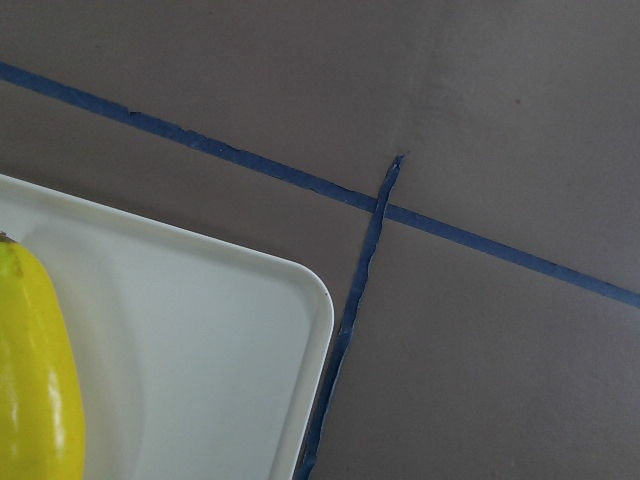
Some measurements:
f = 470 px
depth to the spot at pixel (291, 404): 11.1 inches
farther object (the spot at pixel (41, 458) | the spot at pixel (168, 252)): the spot at pixel (168, 252)
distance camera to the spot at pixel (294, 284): 11.3 inches
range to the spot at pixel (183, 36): 11.4 inches
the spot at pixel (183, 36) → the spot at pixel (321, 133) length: 4.1 inches
